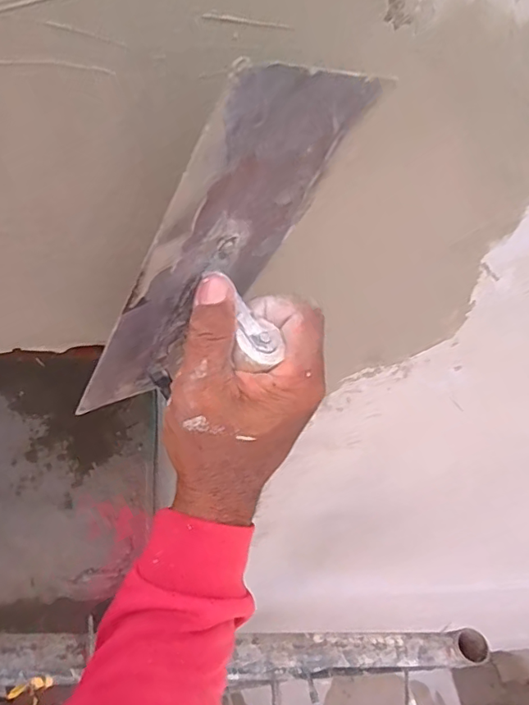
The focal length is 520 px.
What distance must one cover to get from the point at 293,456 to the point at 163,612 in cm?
37.4

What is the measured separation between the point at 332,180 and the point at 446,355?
0.244m

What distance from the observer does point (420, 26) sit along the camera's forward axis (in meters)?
0.259

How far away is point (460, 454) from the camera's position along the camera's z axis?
0.727m

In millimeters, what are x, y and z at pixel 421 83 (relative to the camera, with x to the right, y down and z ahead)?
(73, -130, 280)

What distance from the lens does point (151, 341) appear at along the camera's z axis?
0.322 meters

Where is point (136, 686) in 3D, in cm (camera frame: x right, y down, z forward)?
(-6.5, 16.9, 24.3)

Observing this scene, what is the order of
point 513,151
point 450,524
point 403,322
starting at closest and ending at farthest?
point 513,151
point 403,322
point 450,524

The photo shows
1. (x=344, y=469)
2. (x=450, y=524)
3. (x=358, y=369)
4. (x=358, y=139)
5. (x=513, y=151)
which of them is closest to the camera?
(x=358, y=139)

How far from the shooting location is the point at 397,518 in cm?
92.9

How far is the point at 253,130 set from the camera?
0.723 ft

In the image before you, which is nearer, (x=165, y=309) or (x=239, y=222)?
(x=239, y=222)

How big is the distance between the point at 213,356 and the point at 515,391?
0.429 m

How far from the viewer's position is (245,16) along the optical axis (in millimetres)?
237

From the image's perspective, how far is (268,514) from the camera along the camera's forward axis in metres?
0.797

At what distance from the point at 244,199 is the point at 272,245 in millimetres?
56

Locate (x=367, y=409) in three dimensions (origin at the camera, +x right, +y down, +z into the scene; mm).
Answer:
(101, 62, 554)

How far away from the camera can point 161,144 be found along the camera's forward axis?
27.8cm

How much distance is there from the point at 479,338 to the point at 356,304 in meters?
0.139

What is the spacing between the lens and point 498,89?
29.3 centimetres

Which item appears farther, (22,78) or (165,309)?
(165,309)

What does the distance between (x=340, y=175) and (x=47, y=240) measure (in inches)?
6.94

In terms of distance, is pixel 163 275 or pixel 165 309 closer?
pixel 163 275
